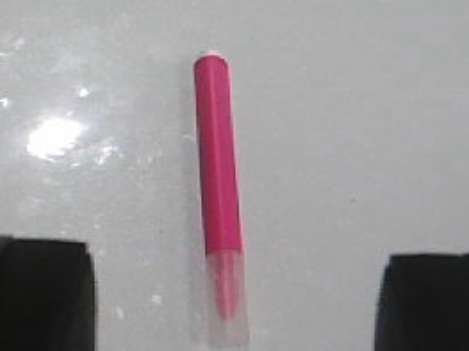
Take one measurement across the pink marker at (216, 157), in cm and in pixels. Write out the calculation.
Actual size ≈ 12.6 cm
Endpoints: (209, 54), (230, 347)
Size in the image = √((230 - 209)² + (347 - 54)²) = 294 px
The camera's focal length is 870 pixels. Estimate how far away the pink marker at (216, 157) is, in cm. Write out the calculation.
Distance = focal length × actual size / size in the image = 870 × 12.6 / 294 = 37.3 cm
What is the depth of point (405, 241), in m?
0.37
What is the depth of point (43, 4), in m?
0.41
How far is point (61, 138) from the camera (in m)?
0.38
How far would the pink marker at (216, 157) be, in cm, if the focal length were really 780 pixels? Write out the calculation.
Distance = focal length × actual size / size in the image = 780 × 12.6 / 294 = 33.4 cm
